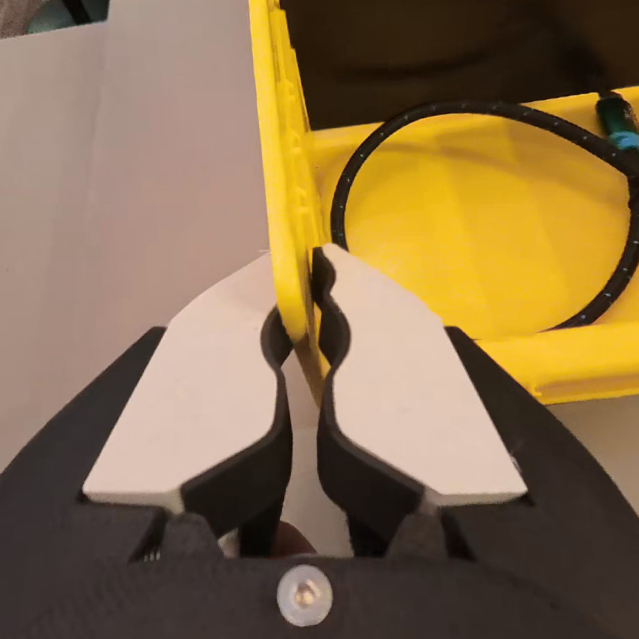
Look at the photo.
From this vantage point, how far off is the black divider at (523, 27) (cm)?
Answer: 18.4
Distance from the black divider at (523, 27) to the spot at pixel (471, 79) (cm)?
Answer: 2.9
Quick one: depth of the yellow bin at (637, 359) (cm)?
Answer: 12.6
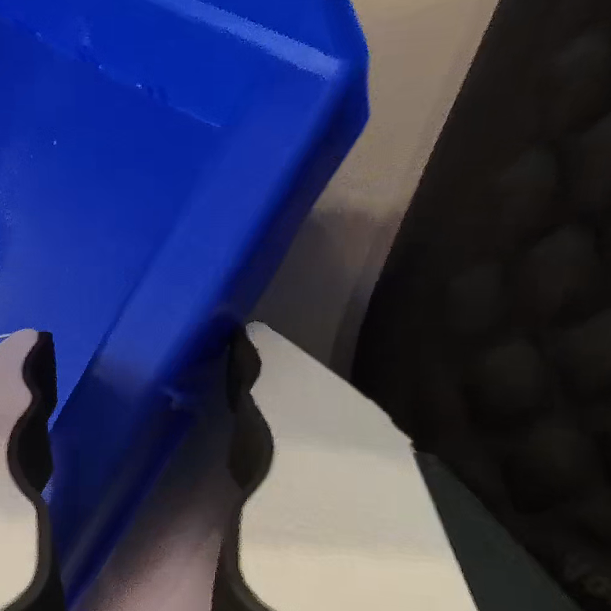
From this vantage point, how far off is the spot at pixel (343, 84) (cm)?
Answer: 11.2
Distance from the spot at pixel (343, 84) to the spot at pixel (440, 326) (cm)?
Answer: 5.1
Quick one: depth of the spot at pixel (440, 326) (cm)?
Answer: 13.7
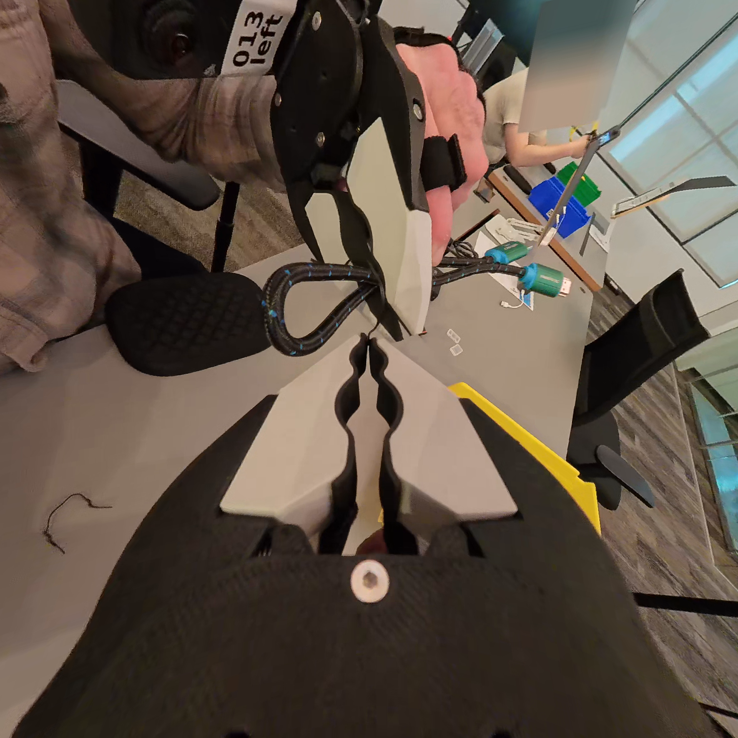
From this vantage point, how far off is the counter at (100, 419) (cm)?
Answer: 30.4
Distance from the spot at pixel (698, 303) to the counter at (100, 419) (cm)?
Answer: 566.5
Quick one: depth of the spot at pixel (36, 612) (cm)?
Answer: 23.3
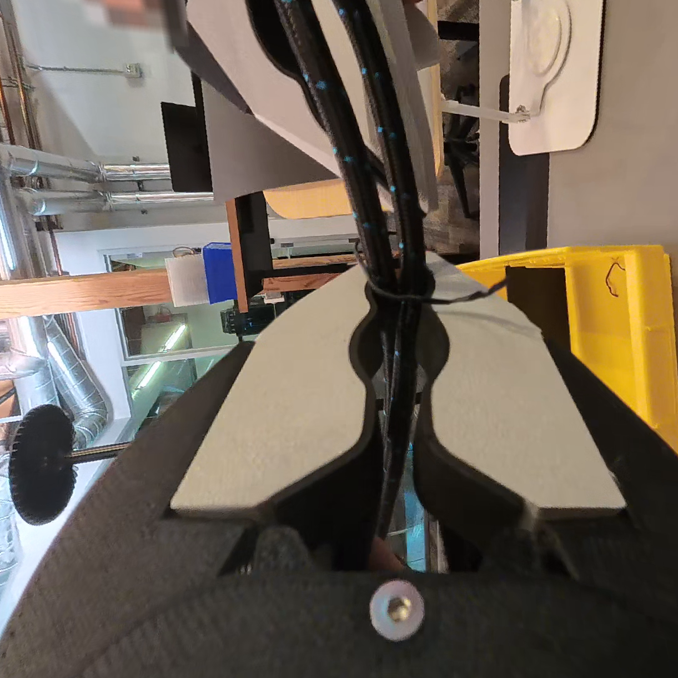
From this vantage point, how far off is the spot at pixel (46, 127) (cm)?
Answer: 408.7
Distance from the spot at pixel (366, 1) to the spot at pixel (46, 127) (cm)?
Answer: 501.2
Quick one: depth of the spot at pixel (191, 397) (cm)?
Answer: 8.6
